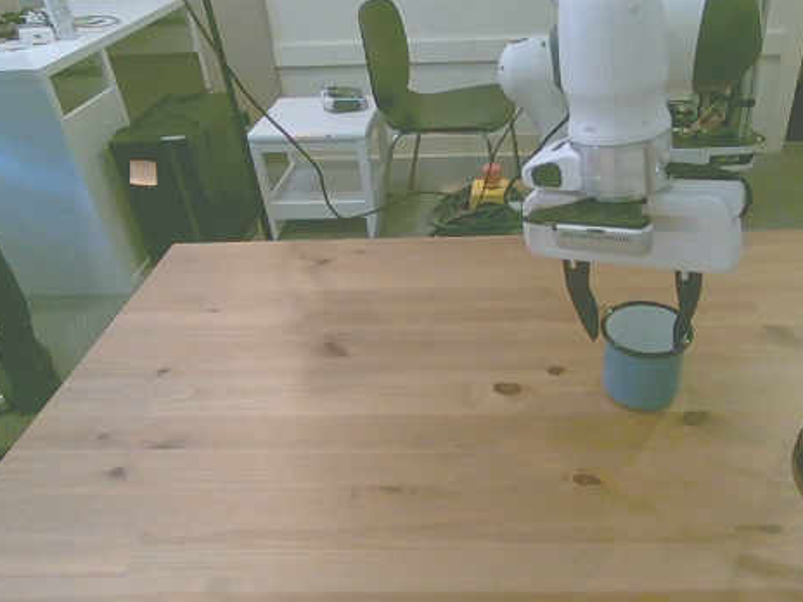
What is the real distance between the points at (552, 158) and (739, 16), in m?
0.19
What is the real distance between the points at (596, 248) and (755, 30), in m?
0.23
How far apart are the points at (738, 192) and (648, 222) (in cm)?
7.8
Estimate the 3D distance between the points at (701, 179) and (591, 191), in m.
0.09
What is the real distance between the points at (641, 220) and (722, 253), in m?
0.07
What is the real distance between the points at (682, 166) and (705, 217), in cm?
4.6
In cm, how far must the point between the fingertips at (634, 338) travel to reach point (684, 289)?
9.0
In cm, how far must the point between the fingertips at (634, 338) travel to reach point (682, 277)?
10.0
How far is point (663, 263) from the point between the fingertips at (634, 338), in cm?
10.8
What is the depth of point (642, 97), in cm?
52.8
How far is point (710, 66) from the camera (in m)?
0.58
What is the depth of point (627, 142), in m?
0.54
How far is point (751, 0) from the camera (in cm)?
56.4
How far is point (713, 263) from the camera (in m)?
0.58
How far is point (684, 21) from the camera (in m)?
0.57
